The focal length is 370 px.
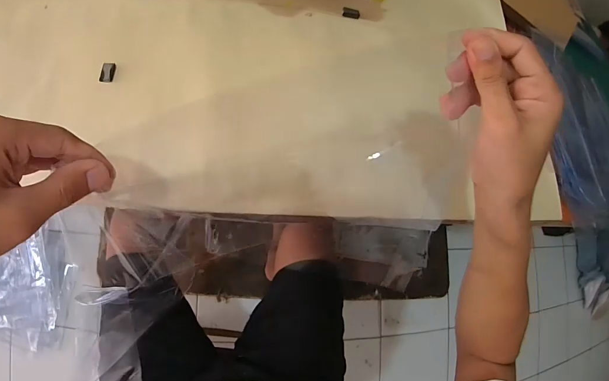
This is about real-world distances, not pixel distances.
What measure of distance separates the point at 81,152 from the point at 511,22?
0.669 metres

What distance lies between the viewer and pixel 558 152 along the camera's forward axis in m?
0.492

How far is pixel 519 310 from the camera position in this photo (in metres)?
0.300

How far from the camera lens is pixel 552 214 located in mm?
458

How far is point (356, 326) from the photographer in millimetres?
1187

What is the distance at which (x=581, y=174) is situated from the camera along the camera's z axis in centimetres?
47.7

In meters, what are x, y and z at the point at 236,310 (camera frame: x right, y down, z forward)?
(-0.207, 0.383, 1.108)

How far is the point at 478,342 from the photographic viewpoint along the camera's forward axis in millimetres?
332

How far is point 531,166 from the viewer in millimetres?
208

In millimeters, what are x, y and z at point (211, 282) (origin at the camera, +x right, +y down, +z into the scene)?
(-288, 293, 1099)

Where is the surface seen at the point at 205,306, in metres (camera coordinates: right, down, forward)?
(-0.303, 0.370, 1.082)

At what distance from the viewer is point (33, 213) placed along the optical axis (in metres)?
0.149

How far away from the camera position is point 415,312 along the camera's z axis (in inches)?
50.10
